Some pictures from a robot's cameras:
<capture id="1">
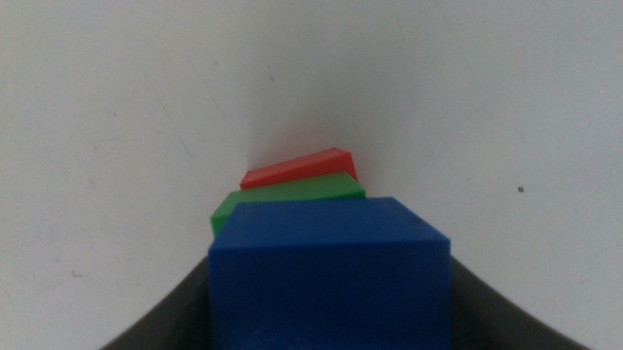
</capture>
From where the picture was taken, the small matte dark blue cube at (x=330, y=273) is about 94 mm away.
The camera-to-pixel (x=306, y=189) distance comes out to 180 mm.
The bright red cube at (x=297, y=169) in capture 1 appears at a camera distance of 213 mm.
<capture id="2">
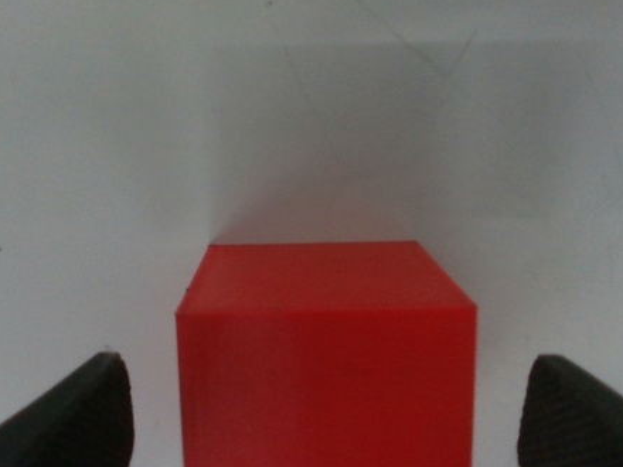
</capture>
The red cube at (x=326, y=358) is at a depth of 110 mm.
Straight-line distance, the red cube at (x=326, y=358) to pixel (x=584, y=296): 87 mm.
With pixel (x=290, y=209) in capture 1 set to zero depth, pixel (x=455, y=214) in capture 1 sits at 108 mm.
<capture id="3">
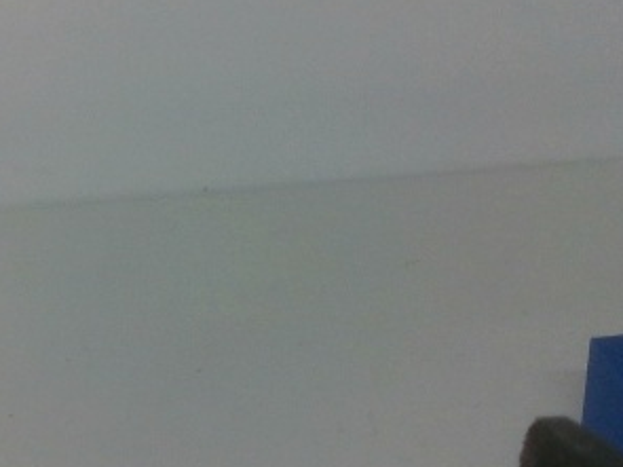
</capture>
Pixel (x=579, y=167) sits 638 mm from the camera.
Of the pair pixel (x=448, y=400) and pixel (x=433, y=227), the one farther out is pixel (x=433, y=227).
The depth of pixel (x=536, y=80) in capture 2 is 153 mm.
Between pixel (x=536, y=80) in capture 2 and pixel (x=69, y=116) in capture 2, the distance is 110 mm.
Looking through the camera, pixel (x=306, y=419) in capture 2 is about 112 mm away.
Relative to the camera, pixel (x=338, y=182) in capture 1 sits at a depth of 190 mm.
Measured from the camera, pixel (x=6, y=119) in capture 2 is 148 mm away.
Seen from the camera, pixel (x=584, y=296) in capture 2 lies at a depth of 166 mm.
